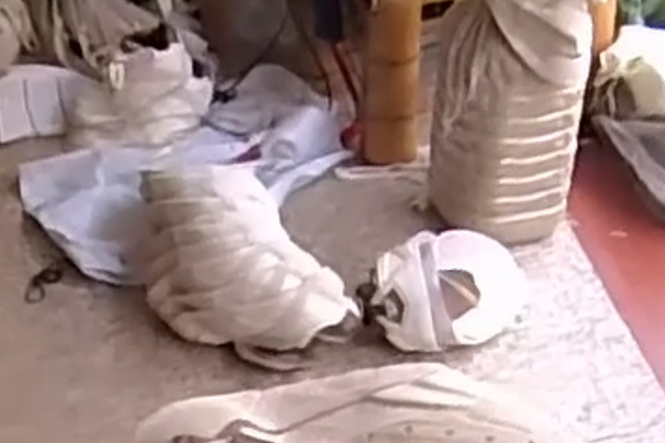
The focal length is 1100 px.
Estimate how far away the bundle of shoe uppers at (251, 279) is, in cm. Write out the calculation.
Edges: (146, 174), (304, 366)
True size ≈ 30.8 cm
Size in pixels = √((304 - 146)² + (366 - 174)²) = 249 px
Depth = focal length × true size / size in pixels = 1100 × 30.8 / 249 = 136.1 cm
